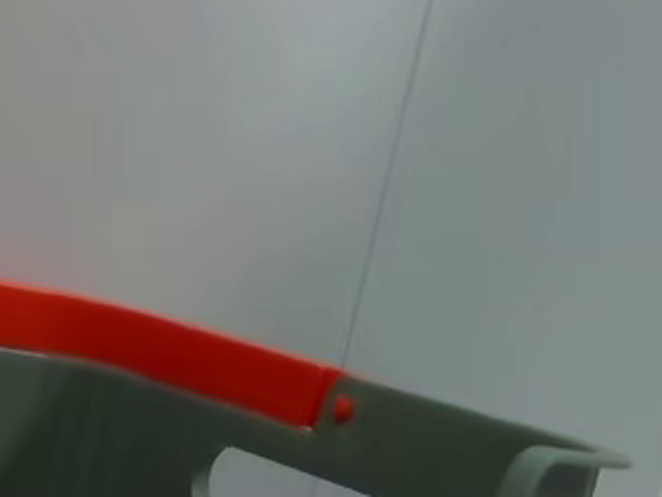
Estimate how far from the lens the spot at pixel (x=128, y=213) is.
Depth: 557mm.
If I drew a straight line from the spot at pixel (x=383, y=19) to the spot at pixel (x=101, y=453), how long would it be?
Looks like 260mm.
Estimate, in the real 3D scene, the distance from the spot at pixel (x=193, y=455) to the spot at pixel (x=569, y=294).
They're about 389mm apart.
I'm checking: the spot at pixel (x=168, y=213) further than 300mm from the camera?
yes
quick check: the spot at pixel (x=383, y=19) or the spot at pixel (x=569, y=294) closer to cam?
Looks like the spot at pixel (x=383, y=19).
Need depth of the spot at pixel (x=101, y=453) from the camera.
Its depth is about 508mm.
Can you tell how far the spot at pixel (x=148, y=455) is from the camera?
It's about 503mm away.
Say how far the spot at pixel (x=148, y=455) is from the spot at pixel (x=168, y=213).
Just about 116mm.
